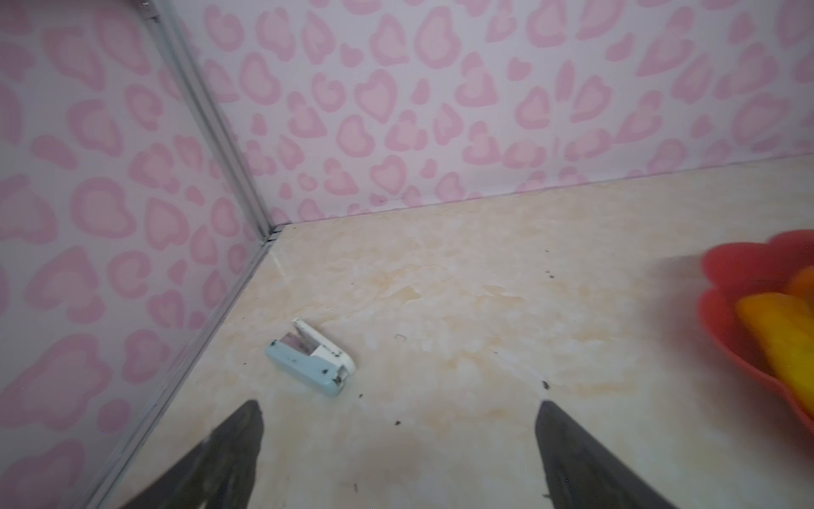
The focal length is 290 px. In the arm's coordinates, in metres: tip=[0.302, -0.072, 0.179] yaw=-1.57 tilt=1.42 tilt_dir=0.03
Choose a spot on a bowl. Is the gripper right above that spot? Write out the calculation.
Bowl: pixel (723, 272)
Spot straight below the gripper: below the picture
Gap right in the picture: about 0.289 m
Gap up in the picture: about 0.156 m
Picture right, in the arm's axes = (cos(yaw), sin(yaw)) = (cos(-1.57), sin(-1.57)) = (0.001, -1.000)
Picture up, in the arm's axes = (-sin(yaw), cos(yaw)) = (1.000, 0.001)
Move = gap right * picture right + gap up * picture up = 0.289 * (0.001, -1.000) + 0.156 * (1.000, 0.001) = (0.156, -0.289) m
Goal = tip + move = (0.302, -0.072) + (0.156, -0.289) = (0.458, -0.361) m
Length of the move = sqrt(0.156^2 + (-0.289)^2) = 0.328 m
Lined up (within 0.02 m)? 0.328 >= 0.02, so no
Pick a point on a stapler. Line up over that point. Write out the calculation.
Stapler: pixel (311, 359)
Spot straight below the gripper: below the picture
Gap right in the picture: about -0.111 m
Gap up in the picture: about 0.134 m
Picture right, in the arm's axes = (cos(yaw), sin(yaw)) = (cos(-1.57), sin(-1.57)) = (0.001, -1.000)
Picture up, in the arm's axes = (-sin(yaw), cos(yaw)) = (1.000, 0.001)
Move = gap right * picture right + gap up * picture up = -0.111 * (0.001, -1.000) + 0.134 * (1.000, 0.001) = (0.134, 0.111) m
Goal = tip + move = (0.302, -0.072) + (0.134, 0.111) = (0.436, 0.039) m
Length of the move = sqrt(0.134^2 + 0.111^2) = 0.174 m
Already lined up (within 0.02 m)? 0.174 >= 0.02, so no
